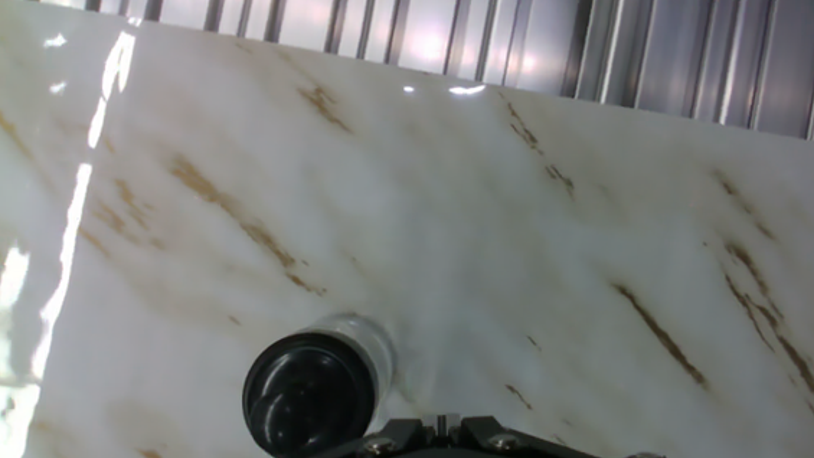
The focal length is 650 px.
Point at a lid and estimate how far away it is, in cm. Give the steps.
Location: (310, 395)
Opposite edges: (245, 417), (367, 369)
Span in pixels = √((367 − 245)² + (417 − 369)²) = 131 px
Real span ≈ 6.2 cm
Distance from the camera = focal length × real span ÷ span in pixels = 650 × 6.2 ÷ 131 = 30.8 cm
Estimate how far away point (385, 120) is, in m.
0.431
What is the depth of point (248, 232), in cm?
42.8
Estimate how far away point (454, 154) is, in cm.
43.1
